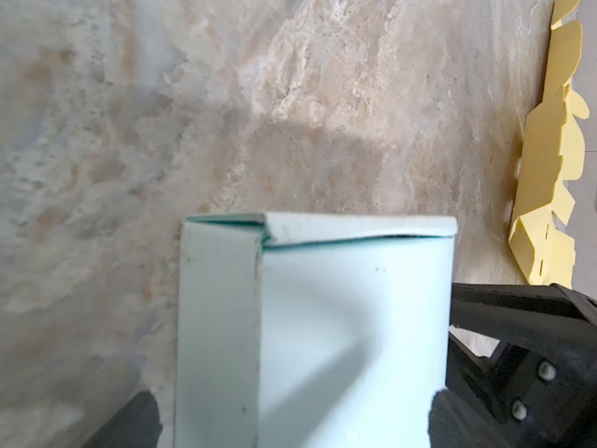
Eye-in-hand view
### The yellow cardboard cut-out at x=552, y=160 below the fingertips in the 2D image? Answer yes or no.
no

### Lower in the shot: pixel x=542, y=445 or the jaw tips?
pixel x=542, y=445

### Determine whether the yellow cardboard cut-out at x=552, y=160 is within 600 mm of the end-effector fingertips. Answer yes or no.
yes

